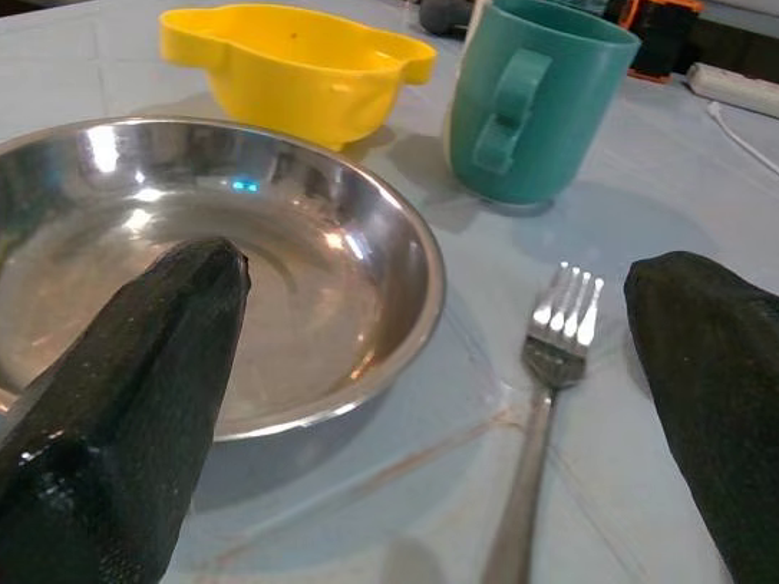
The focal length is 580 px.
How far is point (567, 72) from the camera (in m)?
0.259
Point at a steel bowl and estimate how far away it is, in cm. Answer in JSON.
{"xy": [32, 231], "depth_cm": 20.3}
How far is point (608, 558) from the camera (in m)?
0.150
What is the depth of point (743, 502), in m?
0.069
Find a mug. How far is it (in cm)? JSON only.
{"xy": [544, 66], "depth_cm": 25.2}
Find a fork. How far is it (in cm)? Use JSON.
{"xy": [561, 326], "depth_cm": 23.0}
